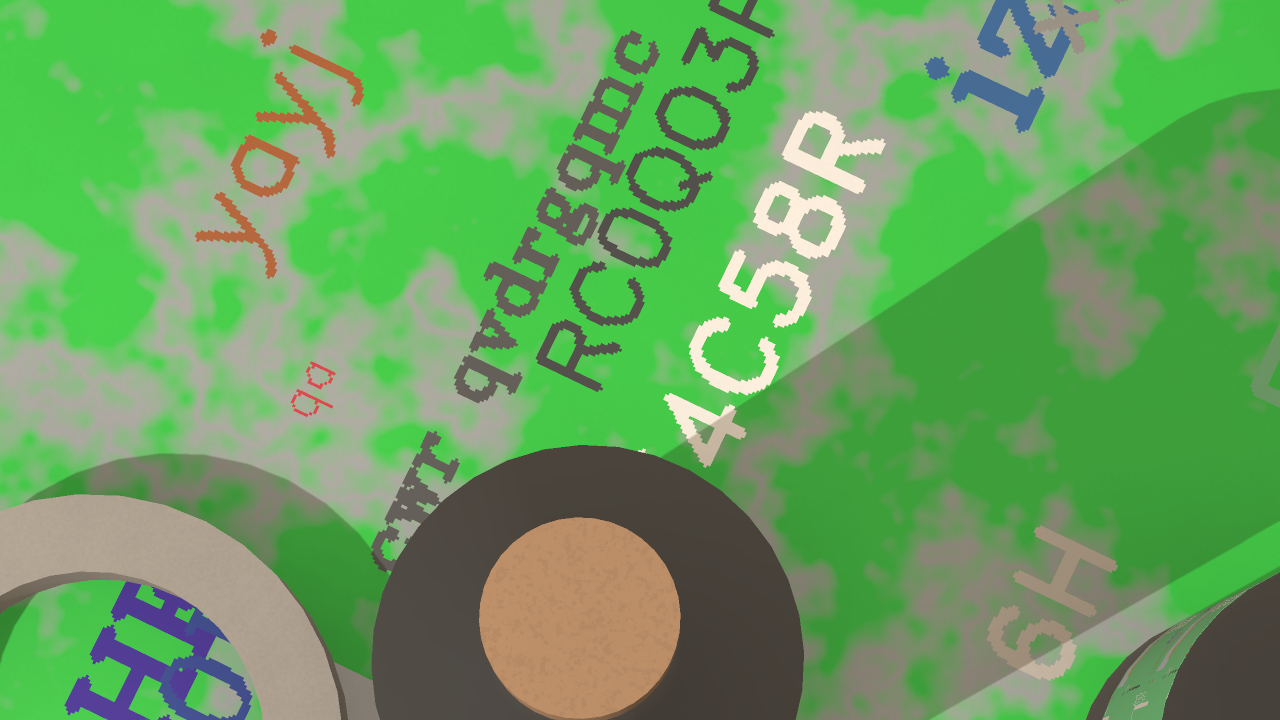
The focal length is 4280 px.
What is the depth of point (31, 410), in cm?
94.4
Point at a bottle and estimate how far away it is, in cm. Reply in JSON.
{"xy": [587, 600], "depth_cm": 63.8}
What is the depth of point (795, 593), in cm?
93.9
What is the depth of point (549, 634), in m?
0.637
